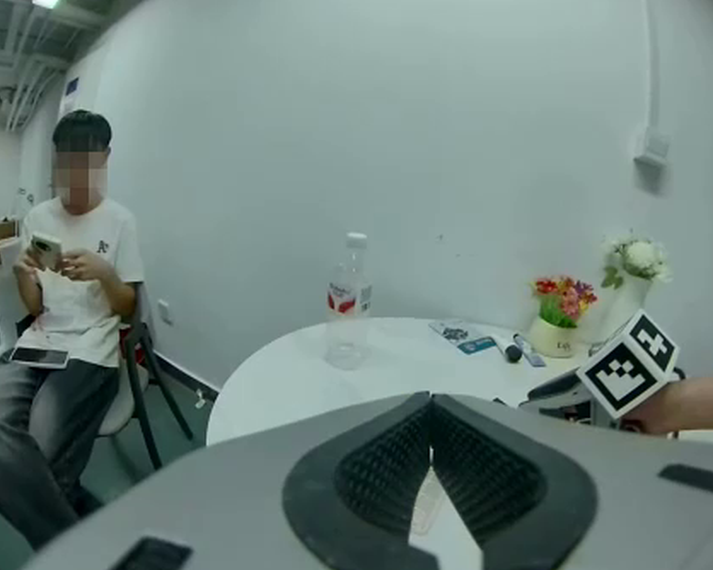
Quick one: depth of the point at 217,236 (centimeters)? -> 94.9
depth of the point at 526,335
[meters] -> 0.563
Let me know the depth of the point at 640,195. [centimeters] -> 38.6
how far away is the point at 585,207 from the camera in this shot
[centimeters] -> 46.3
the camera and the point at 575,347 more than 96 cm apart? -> No.
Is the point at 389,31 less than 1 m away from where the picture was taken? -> Yes.
